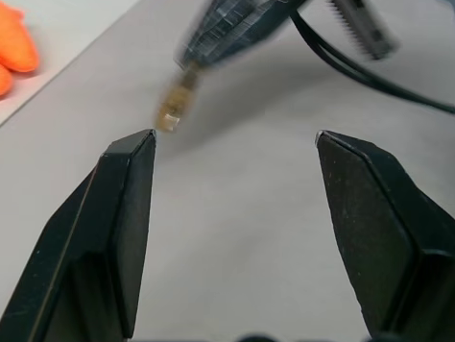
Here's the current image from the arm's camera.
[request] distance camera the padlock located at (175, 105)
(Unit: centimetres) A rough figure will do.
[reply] ~15 cm
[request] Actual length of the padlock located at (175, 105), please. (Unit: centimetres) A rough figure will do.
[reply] ~3 cm
